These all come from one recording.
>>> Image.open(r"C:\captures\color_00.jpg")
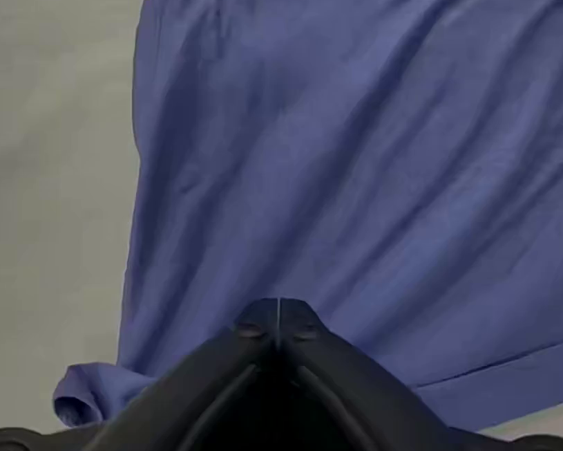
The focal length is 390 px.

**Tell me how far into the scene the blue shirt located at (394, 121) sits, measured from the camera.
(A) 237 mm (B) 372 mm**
(A) 237 mm

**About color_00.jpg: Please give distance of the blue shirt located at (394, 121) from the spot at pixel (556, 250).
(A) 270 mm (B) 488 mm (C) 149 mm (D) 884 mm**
(C) 149 mm

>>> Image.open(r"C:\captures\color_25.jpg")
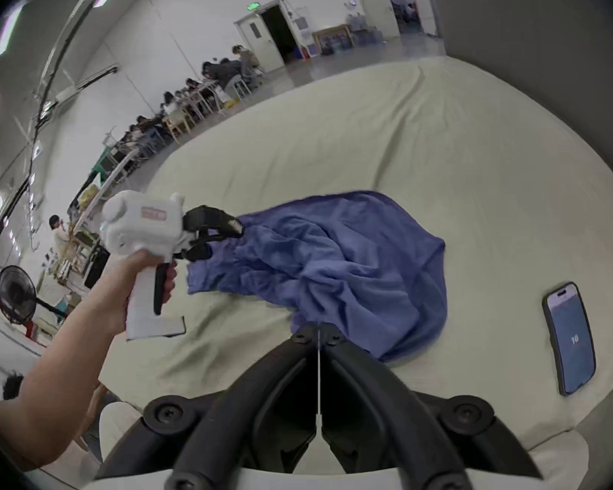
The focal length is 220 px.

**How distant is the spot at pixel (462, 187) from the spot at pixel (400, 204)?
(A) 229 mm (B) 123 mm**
(B) 123 mm

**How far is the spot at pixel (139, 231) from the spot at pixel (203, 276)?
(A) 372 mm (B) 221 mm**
(B) 221 mm

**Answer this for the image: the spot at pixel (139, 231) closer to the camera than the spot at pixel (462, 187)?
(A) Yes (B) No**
(A) Yes

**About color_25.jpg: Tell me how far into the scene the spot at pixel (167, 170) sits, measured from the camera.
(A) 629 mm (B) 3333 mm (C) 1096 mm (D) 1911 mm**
(C) 1096 mm

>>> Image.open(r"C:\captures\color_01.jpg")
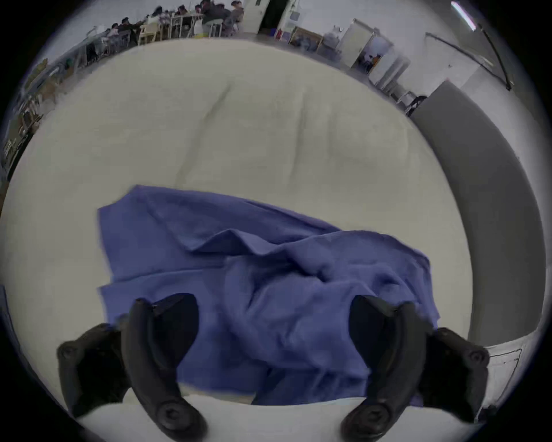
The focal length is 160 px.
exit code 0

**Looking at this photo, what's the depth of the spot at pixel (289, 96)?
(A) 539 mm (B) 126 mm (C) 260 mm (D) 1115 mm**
(C) 260 mm

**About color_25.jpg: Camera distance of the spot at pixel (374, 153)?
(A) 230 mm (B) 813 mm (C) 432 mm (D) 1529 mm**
(C) 432 mm

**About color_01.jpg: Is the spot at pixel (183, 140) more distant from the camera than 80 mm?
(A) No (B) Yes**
(B) Yes

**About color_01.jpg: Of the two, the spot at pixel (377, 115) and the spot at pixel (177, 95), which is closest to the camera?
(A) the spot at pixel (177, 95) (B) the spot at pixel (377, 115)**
(A) the spot at pixel (177, 95)

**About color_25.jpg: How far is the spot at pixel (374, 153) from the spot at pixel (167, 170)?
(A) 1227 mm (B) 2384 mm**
(A) 1227 mm

